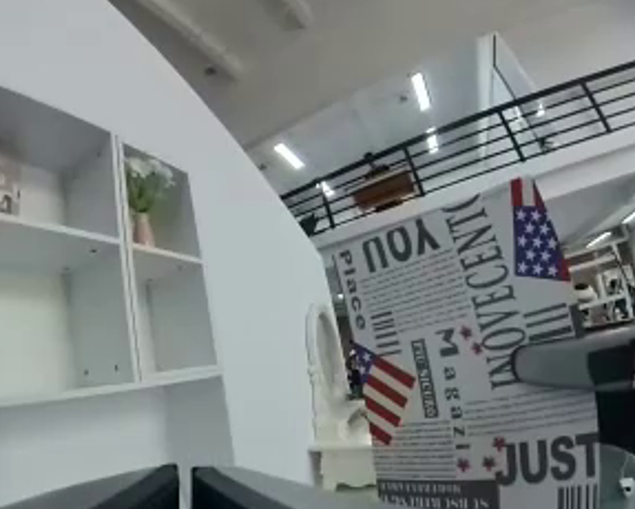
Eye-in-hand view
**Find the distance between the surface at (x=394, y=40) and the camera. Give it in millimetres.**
5651 mm

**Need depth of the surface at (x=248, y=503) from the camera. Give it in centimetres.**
7.1 cm

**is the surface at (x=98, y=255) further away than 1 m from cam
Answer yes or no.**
No

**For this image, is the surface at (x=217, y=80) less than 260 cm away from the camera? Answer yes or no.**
No

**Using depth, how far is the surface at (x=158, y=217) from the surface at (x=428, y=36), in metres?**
6.411 m

